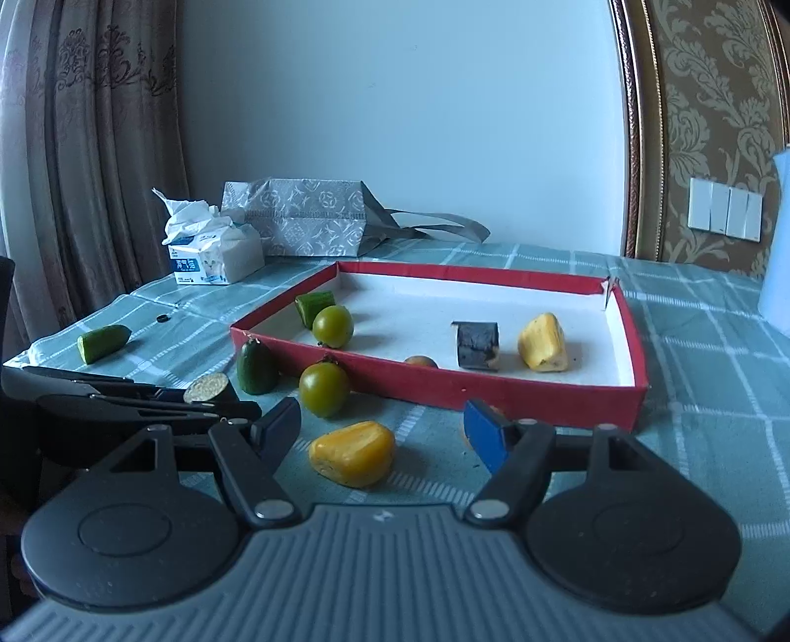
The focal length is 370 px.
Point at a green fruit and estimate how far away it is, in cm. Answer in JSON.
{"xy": [325, 386], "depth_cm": 22.7}
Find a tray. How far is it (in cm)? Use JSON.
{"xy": [404, 308], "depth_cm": 37.7}
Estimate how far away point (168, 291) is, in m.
0.518
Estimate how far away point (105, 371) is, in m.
0.307
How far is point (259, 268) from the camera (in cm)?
57.2
